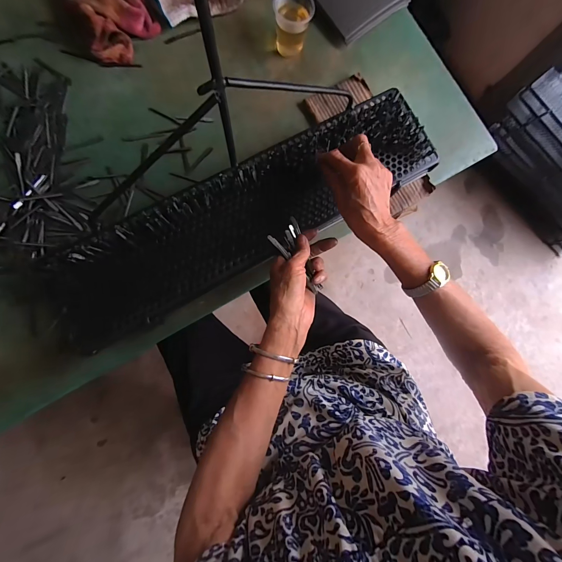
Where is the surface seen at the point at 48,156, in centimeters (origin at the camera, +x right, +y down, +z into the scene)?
(-37.1, -19.9, 46.7)

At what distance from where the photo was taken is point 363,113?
0.45 m

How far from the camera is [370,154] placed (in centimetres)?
36.0

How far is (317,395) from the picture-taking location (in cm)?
39.9

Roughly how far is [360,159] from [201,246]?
24.7 centimetres

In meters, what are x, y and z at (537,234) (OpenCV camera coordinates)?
(1.153, -0.209, 1.264)

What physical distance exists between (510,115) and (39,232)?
4.669 feet

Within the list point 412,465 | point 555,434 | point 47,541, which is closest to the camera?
point 555,434

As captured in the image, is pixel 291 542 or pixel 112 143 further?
pixel 112 143

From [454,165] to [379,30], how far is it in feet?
0.99

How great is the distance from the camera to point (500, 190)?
1.25m

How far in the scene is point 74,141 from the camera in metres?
0.48

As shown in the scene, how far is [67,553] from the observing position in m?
0.96

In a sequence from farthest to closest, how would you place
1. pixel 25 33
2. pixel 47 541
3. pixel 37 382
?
pixel 47 541, pixel 25 33, pixel 37 382

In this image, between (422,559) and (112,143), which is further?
(112,143)

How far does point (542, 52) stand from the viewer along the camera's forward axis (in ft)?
3.33

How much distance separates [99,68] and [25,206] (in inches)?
10.61

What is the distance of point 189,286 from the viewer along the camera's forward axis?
40.5 centimetres

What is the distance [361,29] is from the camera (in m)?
0.54

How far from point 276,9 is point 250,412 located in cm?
61.2

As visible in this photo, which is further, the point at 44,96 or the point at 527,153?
the point at 527,153

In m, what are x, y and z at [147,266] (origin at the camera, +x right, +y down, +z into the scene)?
(-0.186, -0.020, 0.407)

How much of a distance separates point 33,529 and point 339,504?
1.26 metres
